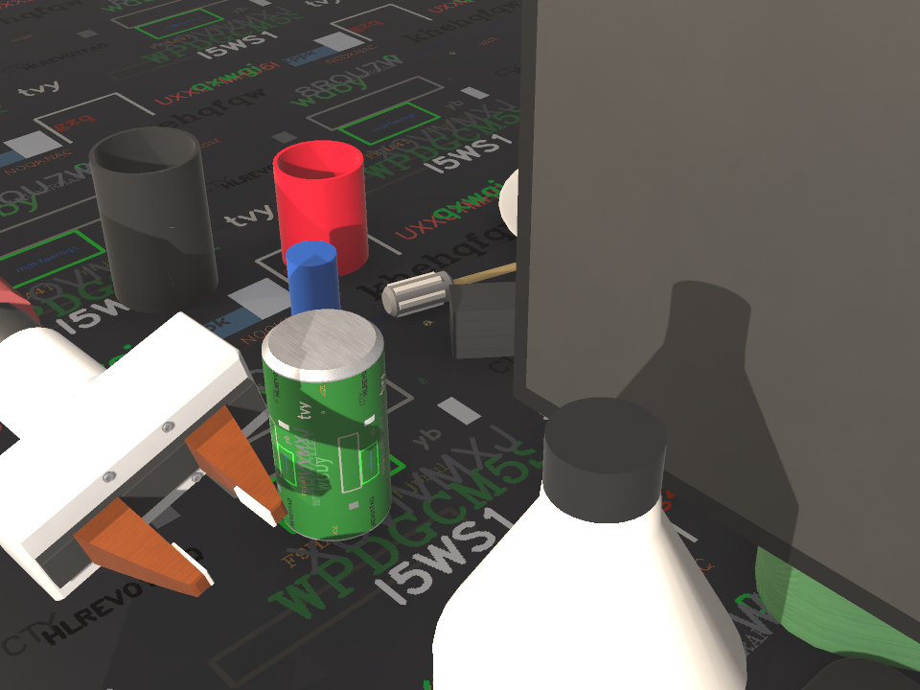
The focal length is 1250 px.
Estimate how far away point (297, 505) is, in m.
0.706
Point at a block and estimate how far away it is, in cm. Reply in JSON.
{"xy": [482, 319], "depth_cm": 84.9}
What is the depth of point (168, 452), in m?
0.568
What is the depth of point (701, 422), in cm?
52.9
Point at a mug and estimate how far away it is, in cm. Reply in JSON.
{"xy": [155, 218], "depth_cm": 87.1}
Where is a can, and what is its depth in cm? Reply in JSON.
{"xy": [329, 423], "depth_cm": 66.5}
